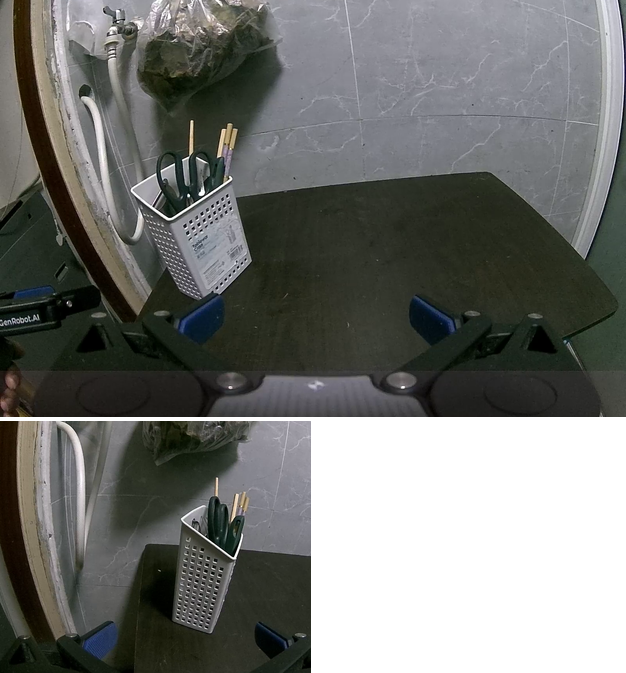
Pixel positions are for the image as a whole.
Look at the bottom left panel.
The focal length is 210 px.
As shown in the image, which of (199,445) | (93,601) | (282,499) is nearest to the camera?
(199,445)

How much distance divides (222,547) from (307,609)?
0.280m

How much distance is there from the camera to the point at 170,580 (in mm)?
464

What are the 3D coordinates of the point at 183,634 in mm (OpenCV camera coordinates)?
(41, 139, 317)

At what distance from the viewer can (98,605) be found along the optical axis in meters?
0.743

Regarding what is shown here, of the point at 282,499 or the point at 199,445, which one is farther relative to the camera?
the point at 282,499

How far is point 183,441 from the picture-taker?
38.7 centimetres

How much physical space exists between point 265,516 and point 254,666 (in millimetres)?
483

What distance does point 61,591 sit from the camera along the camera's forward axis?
0.593m

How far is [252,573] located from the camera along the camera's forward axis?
505 millimetres

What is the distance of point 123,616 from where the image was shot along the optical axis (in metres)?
0.760

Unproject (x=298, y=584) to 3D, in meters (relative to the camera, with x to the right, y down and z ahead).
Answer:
(0.370, 0.092, 0.463)

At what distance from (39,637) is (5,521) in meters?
0.407

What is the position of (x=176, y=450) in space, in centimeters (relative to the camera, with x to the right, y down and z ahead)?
(3.8, -20.2, 41.6)

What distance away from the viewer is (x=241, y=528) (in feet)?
1.081

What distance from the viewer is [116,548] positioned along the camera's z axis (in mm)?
647

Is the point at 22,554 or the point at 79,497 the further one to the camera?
the point at 22,554

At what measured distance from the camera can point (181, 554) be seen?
284mm

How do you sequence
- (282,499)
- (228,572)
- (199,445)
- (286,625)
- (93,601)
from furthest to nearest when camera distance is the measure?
1. (93,601)
2. (282,499)
3. (199,445)
4. (286,625)
5. (228,572)

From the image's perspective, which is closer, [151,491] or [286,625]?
[286,625]

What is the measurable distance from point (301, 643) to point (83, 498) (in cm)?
41.1

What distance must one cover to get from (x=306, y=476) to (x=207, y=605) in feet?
1.853

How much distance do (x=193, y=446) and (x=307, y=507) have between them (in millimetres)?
465
